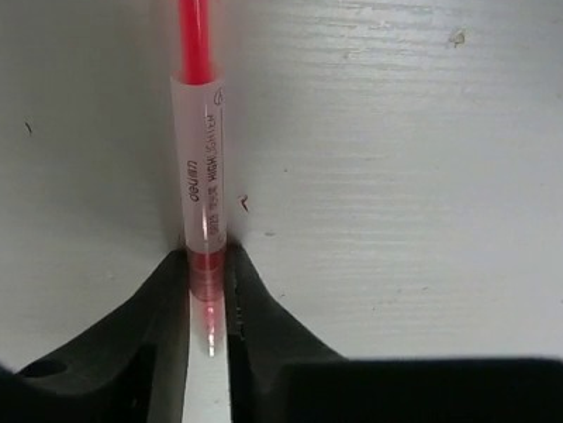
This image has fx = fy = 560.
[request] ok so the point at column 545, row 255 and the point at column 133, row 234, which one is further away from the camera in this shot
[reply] the point at column 545, row 255
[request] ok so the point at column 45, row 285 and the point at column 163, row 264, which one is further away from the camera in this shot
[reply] the point at column 45, row 285
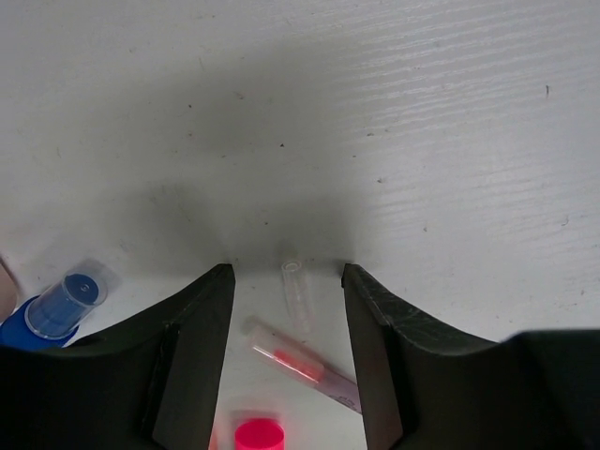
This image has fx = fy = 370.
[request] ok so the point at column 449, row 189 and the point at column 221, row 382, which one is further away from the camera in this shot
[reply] the point at column 221, row 382
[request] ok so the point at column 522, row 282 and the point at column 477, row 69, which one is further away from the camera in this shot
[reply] the point at column 522, row 282
